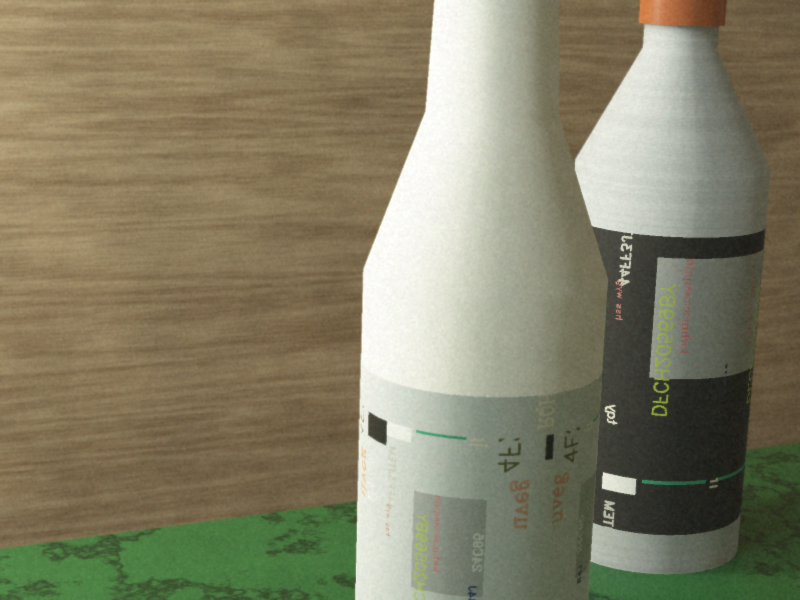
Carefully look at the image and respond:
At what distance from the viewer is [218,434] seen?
2.948ft

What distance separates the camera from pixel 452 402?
0.338 m

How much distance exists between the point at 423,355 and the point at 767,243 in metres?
0.751

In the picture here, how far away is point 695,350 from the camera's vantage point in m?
0.509

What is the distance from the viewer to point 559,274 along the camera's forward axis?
33.7 centimetres

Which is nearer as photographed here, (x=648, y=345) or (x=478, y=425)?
(x=478, y=425)

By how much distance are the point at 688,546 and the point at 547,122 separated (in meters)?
0.236

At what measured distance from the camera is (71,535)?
87.3 cm

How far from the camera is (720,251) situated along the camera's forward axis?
503 millimetres

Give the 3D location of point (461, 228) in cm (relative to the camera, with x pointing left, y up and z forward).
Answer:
(-1.4, 1.6, 33.4)

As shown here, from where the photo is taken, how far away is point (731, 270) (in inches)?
19.95

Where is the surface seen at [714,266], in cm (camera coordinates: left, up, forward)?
(-10.8, 1.2, 50.3)

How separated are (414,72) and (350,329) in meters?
0.165

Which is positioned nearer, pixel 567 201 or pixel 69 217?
pixel 567 201

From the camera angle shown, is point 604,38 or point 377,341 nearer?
point 377,341

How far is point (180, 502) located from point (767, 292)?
1.467 feet

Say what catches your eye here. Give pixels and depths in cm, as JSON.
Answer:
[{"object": "bottle", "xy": [675, 297], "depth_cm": 50.4}]

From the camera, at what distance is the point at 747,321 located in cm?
51.9
